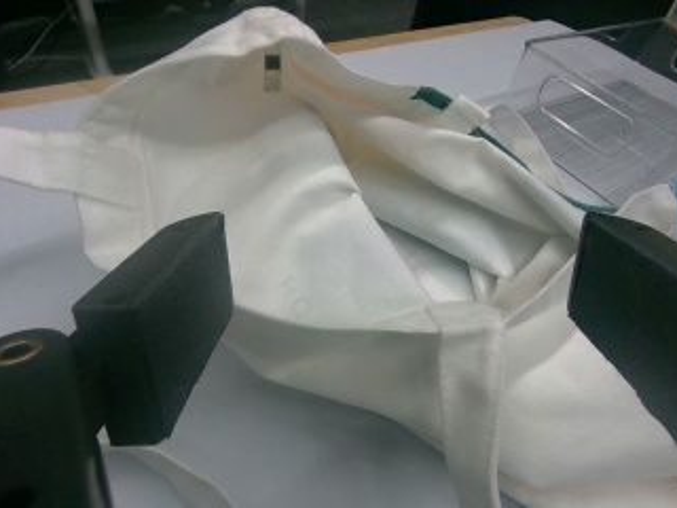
**Question:** Distance between point (41, 481) and the bag at (348, 244) please
I need it in cm.
**Answer:** 16.1 cm

**Question:** For point (407, 92) and the bag at (348, 244), which is farther from the camera?
**Answer:** Point (407, 92)

**Question:** Tell me if point (41, 481) is farther away than point (102, 346). Write 1 for yes and 0 for no.
**Answer:** 0

**Question:** Distance from camera to point (458, 352): does it exceed 40 cm? Write 1 for yes and 0 for no.
**Answer:** 0

**Question:** Could you estimate how far point (286, 157) is from the camera in cm?
**Answer:** 22.9 cm

**Question:** Point (261, 439) vs point (41, 286), which is nearer the lens?
**Answer:** Point (261, 439)

